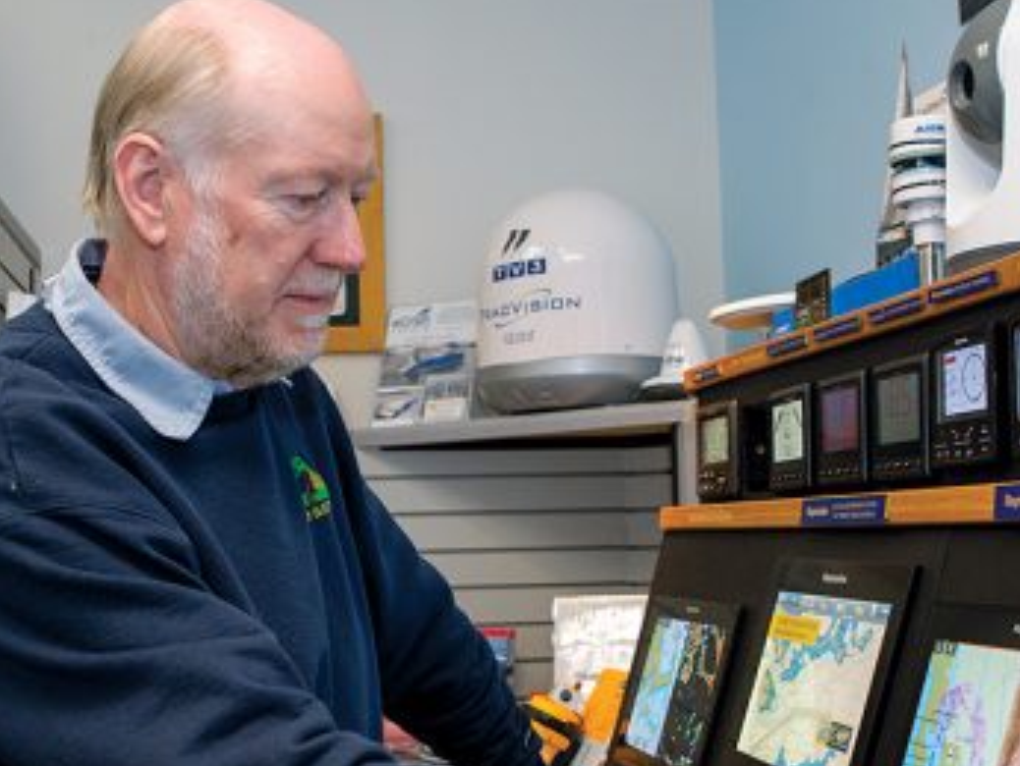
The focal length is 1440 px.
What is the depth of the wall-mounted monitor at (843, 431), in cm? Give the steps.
Edge pixels: (840, 377), (840, 488)
True span ≈ 10.3 cm
Span in the image = 488 − 377 = 111 px
Depth = focal length × true span / span in the image = 1440 × 10.3 / 111 = 133.6 cm
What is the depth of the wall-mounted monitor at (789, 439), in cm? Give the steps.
Edge pixels: (789, 389), (789, 493)
True span ≈ 10.4 cm
Span in the image = 493 − 389 = 104 px
Depth = focal length × true span / span in the image = 1440 × 10.4 / 104 = 144.0 cm
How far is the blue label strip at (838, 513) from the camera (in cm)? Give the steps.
Edge pixels: (800, 513), (885, 509)
True span ≈ 7.6 cm
Span in the image = √((885 − 800)² + (513 − 509)²) = 85 px
Depth = focal length × true span / span in the image = 1440 × 7.6 / 85 = 128.8 cm
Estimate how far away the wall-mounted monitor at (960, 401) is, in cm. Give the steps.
Edge pixels: (964, 333), (963, 469)
True span ≈ 10.7 cm
Span in the image = √((964 − 963)² + (469 − 333)²) = 136 px
Depth = focal length × true span / span in the image = 1440 × 10.7 / 136 = 113.3 cm
